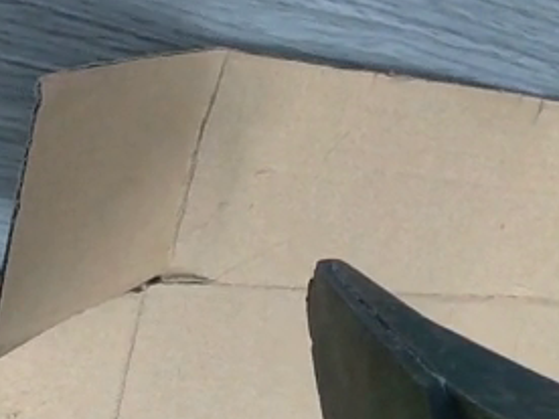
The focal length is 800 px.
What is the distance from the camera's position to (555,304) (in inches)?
9.99

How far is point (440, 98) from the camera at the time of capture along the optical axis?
0.207 m

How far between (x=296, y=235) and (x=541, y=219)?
7.7 cm

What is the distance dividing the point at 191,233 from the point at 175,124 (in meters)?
0.029

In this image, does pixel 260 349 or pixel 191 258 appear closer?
pixel 191 258

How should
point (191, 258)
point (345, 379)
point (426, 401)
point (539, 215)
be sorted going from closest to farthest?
point (426, 401)
point (345, 379)
point (191, 258)
point (539, 215)

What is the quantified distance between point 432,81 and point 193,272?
0.249ft

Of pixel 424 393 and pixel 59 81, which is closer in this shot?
pixel 424 393

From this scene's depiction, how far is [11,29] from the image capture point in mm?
155

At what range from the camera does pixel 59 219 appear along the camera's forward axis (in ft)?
0.540

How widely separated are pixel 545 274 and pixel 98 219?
0.139 metres

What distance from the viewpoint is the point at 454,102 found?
8.23 inches

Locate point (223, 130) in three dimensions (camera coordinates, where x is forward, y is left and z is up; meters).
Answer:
(0.183, 0.013, 0.018)

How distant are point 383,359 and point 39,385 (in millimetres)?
113

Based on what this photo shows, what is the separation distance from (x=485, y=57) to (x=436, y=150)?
0.086 feet

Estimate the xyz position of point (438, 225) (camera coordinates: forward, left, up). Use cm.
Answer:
(22.2, -4.2, -0.4)

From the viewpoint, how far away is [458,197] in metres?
0.221

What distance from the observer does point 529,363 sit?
0.851 ft

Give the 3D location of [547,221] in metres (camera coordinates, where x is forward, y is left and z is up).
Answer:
(0.239, -0.075, -0.003)

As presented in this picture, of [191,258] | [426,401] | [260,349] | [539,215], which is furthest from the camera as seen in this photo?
[539,215]

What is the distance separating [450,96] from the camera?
208mm

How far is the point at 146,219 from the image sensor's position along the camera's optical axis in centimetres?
18.1

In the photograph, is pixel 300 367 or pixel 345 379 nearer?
pixel 345 379
